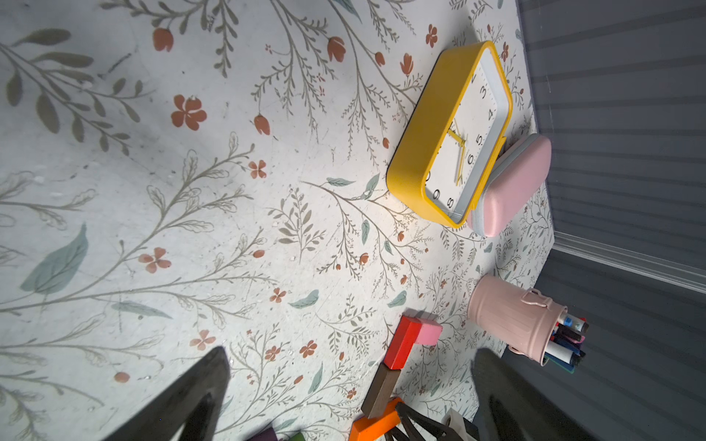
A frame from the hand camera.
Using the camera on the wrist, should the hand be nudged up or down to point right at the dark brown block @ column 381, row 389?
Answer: down
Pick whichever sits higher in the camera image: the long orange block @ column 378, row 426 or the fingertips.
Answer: the fingertips
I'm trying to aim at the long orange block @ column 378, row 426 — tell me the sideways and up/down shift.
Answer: 3.3 cm to the right, then 27.2 cm down
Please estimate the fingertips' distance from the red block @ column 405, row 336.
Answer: ~23.1 cm
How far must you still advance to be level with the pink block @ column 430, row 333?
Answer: ~17.1 cm
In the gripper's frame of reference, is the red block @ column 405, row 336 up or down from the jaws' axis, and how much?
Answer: 16.6 cm down
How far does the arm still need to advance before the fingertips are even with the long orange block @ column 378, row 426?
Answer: ~10.7 cm
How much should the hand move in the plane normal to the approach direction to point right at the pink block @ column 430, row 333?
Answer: 10.5 cm to the right, then 19.0 cm down
